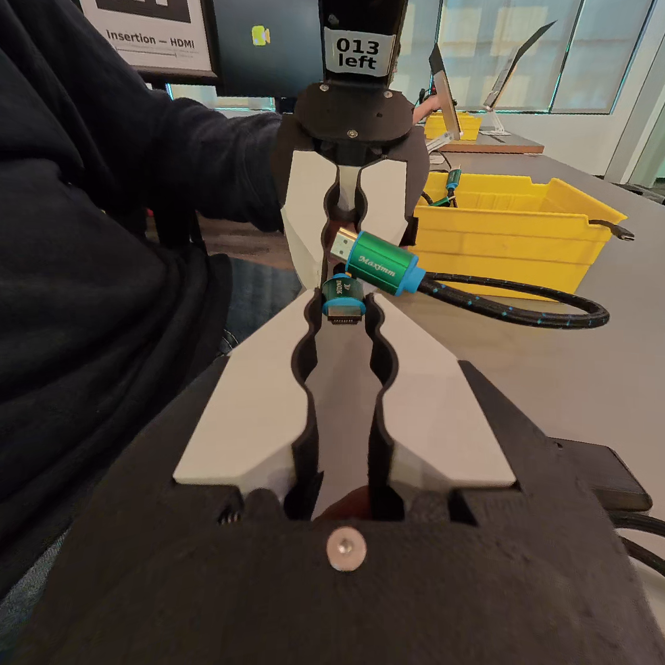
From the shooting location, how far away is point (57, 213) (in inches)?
8.73

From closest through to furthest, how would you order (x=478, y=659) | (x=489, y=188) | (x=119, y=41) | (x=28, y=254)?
(x=478, y=659) < (x=28, y=254) < (x=489, y=188) < (x=119, y=41)

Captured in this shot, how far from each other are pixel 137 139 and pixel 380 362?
0.377m

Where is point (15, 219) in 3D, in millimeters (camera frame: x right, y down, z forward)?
(-185, -66, 197)

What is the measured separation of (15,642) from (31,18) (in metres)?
0.425

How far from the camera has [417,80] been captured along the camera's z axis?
398.1cm

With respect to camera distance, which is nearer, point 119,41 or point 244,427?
point 244,427

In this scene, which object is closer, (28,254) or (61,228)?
(28,254)

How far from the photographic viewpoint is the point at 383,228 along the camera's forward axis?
6.74 inches

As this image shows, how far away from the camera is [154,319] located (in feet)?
0.894

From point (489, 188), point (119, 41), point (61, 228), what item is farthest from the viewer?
point (119, 41)

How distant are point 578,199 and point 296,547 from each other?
0.488 meters

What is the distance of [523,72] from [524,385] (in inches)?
208.07

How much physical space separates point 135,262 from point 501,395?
0.292 metres

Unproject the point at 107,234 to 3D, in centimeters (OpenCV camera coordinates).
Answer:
(-17.3, -7.6, 25.8)

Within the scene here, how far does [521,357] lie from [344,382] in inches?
6.53

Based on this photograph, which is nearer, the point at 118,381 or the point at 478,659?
the point at 478,659

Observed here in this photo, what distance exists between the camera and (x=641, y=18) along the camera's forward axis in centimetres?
335.2

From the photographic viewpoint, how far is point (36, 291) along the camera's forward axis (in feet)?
0.637

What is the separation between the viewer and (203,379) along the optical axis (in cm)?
8.8

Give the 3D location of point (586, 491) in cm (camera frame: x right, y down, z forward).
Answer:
(4.9, 3.0, 6.0)

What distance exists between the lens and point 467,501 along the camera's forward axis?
6.0cm

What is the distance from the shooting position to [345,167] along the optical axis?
0.681 feet
